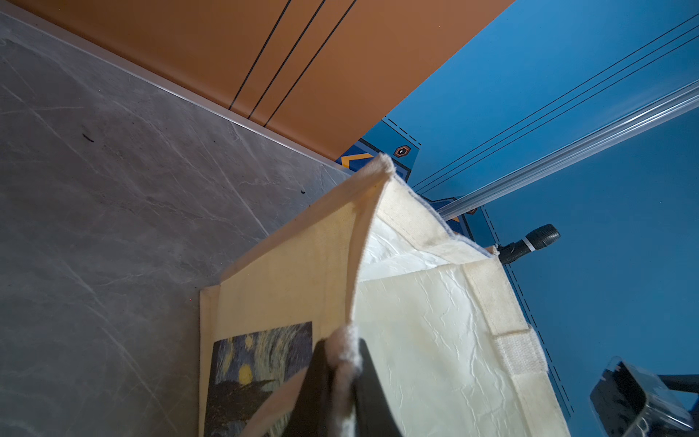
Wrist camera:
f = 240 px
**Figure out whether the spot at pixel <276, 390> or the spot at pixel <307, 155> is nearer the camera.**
the spot at pixel <276, 390>

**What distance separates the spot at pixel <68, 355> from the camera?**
21.0 centimeters

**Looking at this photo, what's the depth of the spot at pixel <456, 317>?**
25.1 centimeters

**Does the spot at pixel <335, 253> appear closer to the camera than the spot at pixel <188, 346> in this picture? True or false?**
true

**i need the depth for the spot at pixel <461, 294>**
25.0 centimeters

